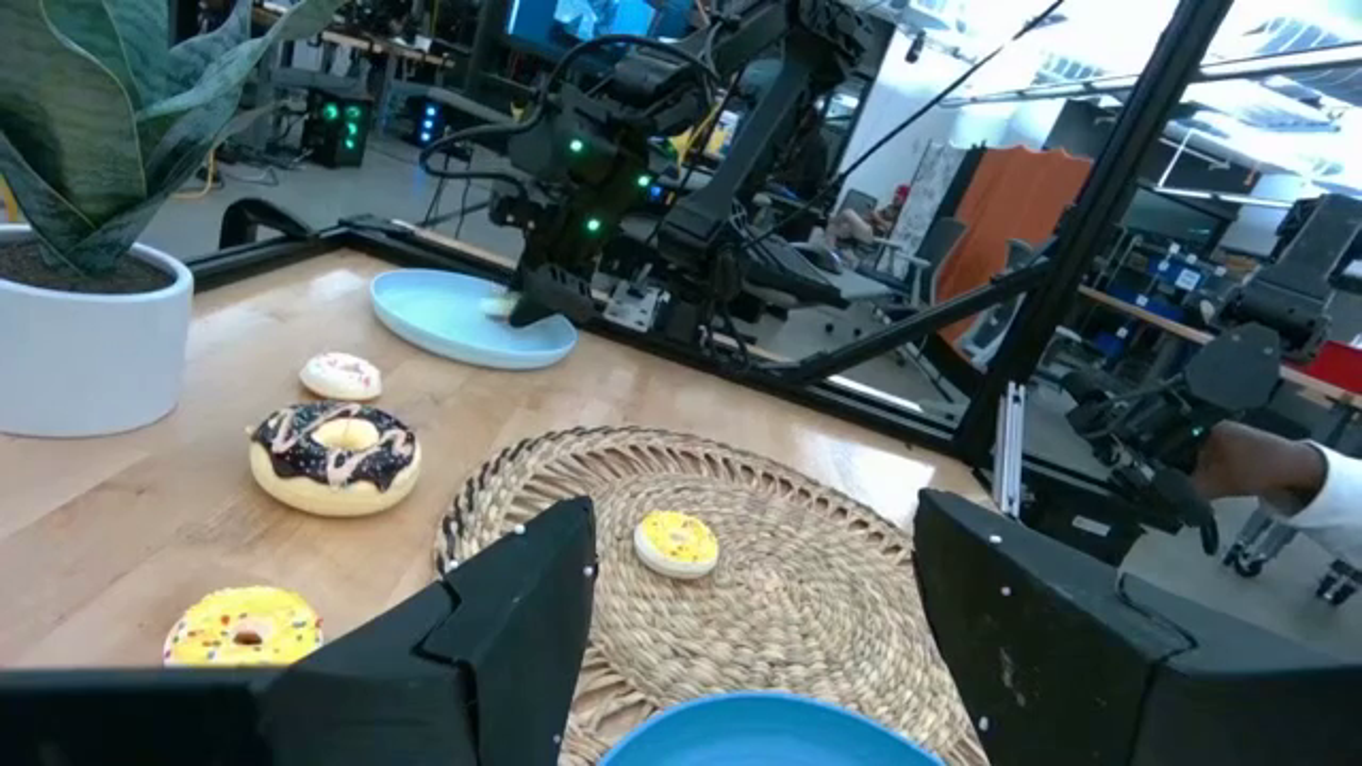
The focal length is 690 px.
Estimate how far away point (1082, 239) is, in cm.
68.3
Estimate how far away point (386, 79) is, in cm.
401.0
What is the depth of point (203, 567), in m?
0.296
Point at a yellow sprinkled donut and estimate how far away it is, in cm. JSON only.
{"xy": [252, 626], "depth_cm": 25.6}
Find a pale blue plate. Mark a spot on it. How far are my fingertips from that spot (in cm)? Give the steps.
Where the fingertips would meet: pixel (750, 512), depth ≈ 11.0 cm
Pale blue plate: pixel (428, 301), depth ≈ 63.2 cm
Ahead = object depth - fingertip depth = 63.2 - 11.0 = 52.2 cm
Right of the fingertips ≈ -24.7 cm
Down from the fingertips ≈ -10.3 cm
Distance = sqrt(ahead^2 + right^2 + down^2) = sqrt(52.2^2 + (-24.7)^2 + (-10.3)^2) = 58.7 cm
